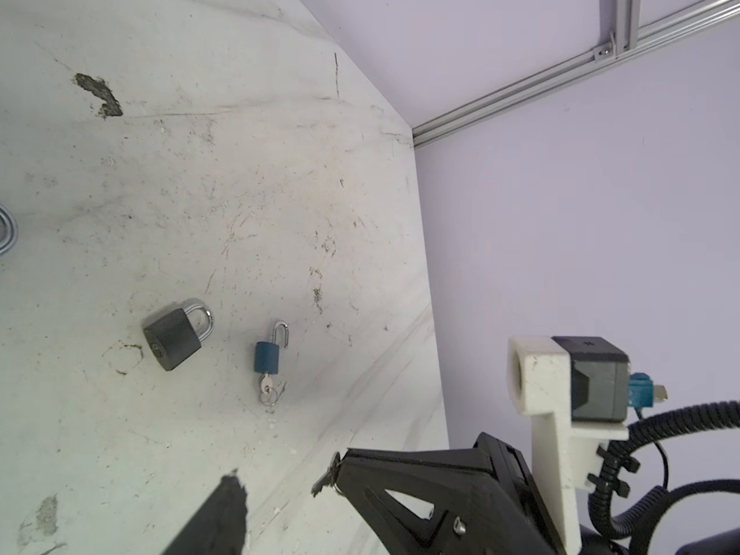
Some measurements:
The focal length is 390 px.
Sorting the image centre and the black padlock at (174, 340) by x descending, which comes first, the object or the centre?
[A] the object
[B] the centre
[B] the centre
Cutting the print down the middle and keeping only the left piece, would you still have most of the black padlock?
[A] no
[B] yes
[B] yes
